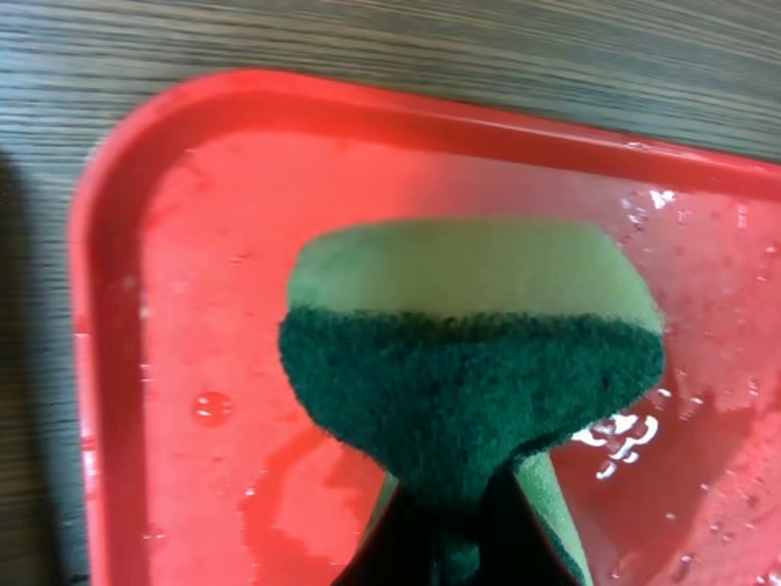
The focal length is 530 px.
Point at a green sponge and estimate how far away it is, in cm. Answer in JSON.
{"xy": [472, 339], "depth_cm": 6.9}
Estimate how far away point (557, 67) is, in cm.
17.7
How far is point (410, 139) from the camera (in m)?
0.16
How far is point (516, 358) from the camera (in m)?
0.07
